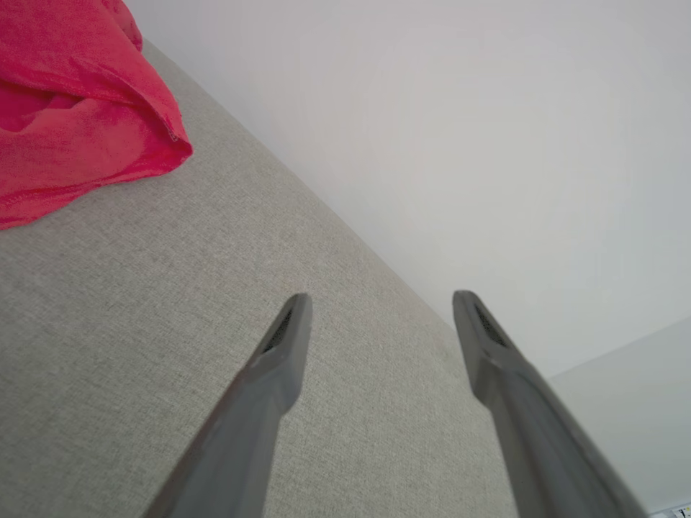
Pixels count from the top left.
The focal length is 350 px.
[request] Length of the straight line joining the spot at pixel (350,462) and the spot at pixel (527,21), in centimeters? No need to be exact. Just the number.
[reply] 51
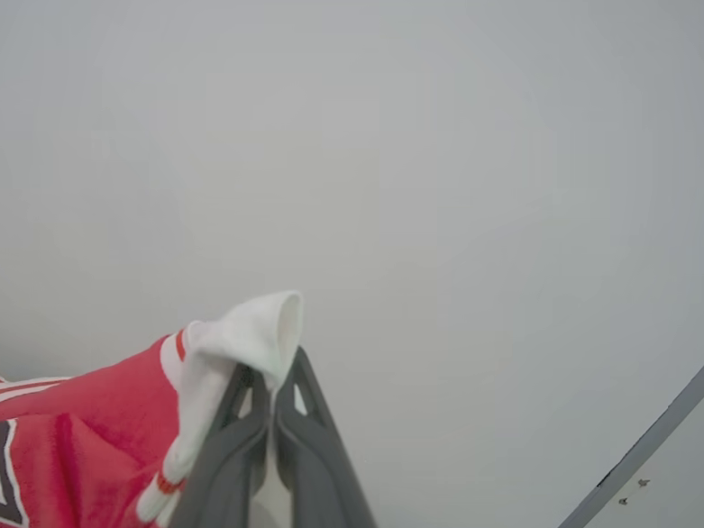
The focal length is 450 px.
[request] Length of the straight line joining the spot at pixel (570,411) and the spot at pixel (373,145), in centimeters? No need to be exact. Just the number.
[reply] 35
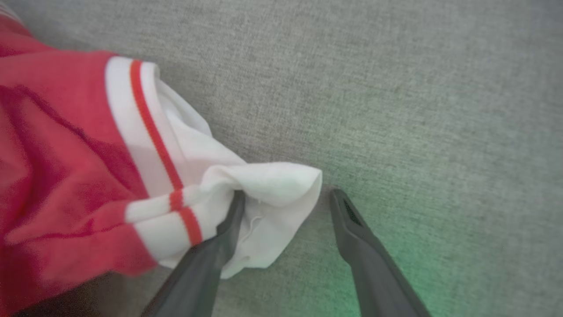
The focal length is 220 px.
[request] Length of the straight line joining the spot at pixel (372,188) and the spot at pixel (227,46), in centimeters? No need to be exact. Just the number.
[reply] 11
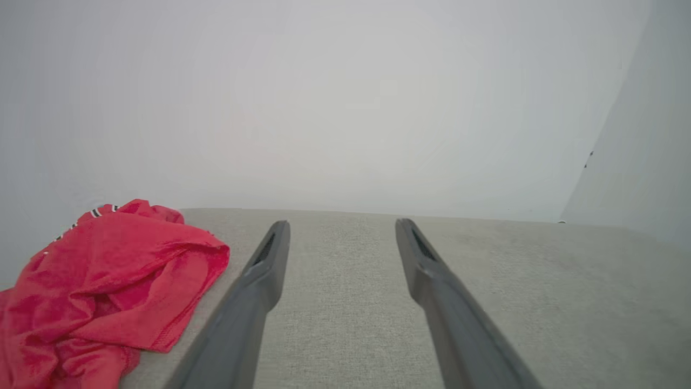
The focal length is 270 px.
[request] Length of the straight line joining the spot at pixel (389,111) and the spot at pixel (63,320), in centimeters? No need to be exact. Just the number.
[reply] 56
